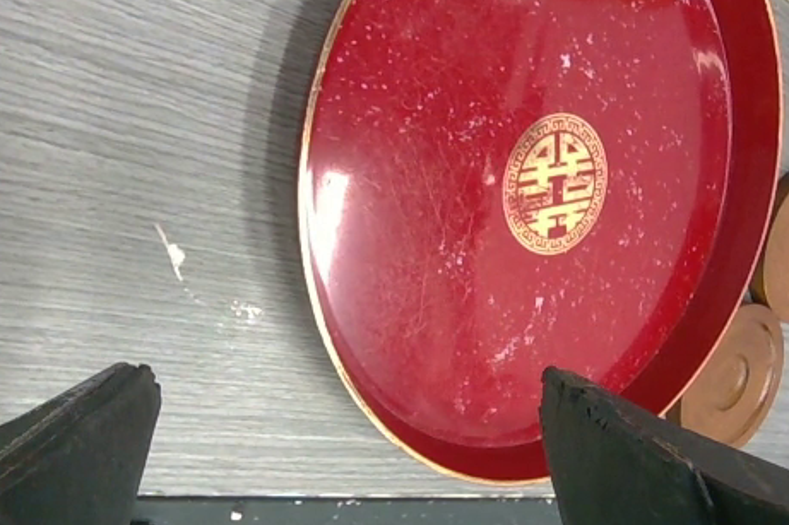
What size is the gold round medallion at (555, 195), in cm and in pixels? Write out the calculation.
True size ≈ 7.0 cm
Edge pixels: (555, 113), (555, 253)
Size in pixels = 253 − 113 = 140 px
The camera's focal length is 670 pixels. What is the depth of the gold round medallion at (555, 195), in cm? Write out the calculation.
Depth = focal length × true size ÷ size in pixels = 670 × 7.0 ÷ 140 = 33.5 cm
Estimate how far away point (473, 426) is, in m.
0.347
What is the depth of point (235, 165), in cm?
26.1
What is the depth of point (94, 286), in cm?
24.6
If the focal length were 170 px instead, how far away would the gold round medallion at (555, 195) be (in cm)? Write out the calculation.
Depth = focal length × true size ÷ size in pixels = 170 × 7.0 ÷ 140 = 8.5 cm
